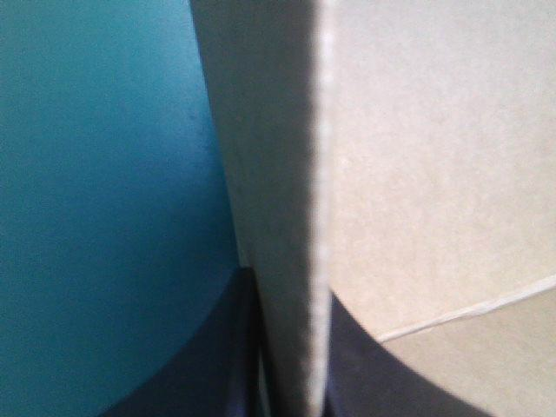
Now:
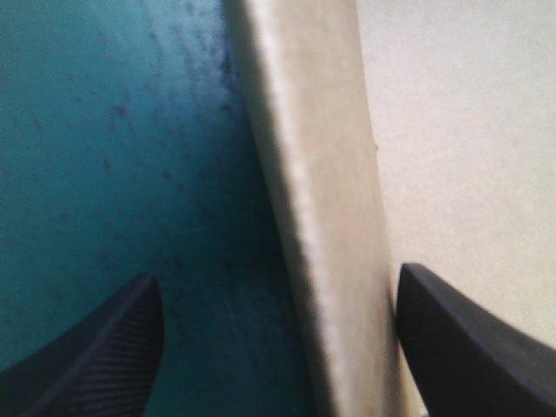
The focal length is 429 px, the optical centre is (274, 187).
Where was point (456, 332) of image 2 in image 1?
on the gripper
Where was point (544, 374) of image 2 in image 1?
on the gripper
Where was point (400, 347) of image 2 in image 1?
on the gripper
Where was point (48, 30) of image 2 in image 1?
out of view
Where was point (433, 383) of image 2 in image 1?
on the gripper
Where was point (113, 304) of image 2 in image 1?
on the gripper
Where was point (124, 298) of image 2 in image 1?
on the gripper
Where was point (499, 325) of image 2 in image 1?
on the gripper
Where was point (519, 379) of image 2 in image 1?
on the gripper
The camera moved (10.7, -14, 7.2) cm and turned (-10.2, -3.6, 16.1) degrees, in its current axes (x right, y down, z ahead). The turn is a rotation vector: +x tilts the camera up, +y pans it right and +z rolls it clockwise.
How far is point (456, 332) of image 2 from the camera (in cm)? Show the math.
Same point in image 1: it moves with the camera, so can't triangulate
Estimated depth: about 8.6 cm
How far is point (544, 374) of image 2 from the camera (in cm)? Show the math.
Same point in image 1: it moves with the camera, so can't triangulate
Estimated depth: about 6.7 cm
